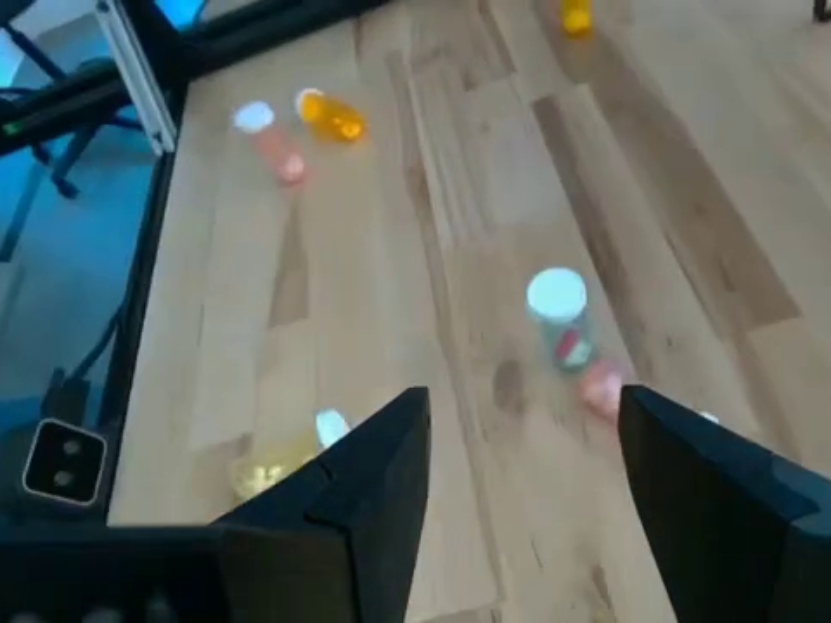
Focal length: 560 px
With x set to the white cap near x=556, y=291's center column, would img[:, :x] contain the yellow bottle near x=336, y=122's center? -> yes
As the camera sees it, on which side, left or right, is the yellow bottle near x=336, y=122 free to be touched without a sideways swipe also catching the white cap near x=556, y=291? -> left
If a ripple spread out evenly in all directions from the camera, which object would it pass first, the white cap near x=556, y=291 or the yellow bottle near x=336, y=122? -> the white cap
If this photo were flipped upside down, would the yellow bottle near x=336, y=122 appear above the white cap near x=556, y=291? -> no
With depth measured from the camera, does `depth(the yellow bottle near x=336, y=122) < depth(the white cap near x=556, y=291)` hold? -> no
